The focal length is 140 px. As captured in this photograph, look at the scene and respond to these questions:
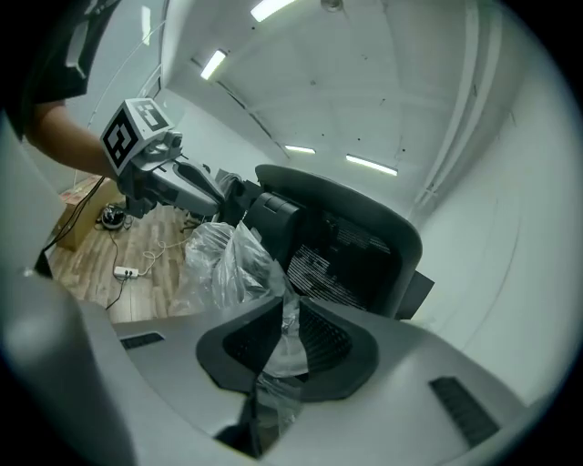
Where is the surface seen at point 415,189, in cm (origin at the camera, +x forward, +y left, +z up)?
(280.2, -322.9, 108.2)

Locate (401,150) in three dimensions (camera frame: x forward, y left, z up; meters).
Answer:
(2.258, -2.355, 1.737)

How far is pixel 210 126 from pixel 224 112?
634 millimetres

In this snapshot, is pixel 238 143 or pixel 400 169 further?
pixel 238 143

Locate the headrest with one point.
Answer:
(351, 255)

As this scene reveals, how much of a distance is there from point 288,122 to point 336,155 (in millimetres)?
1880

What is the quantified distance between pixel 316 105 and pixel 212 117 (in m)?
3.083

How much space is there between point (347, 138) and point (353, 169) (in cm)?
104.8

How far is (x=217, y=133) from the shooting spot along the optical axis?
348.3 centimetres

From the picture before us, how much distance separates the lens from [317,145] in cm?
414.2

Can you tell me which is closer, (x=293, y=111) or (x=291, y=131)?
(x=293, y=111)

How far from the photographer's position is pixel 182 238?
1.920 metres

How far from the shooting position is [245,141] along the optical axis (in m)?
4.242

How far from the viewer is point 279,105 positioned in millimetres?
2968

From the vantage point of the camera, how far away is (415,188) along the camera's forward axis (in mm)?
2795

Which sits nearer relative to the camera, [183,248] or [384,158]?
[183,248]

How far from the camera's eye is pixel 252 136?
170.37 inches

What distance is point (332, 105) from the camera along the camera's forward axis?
222.4cm
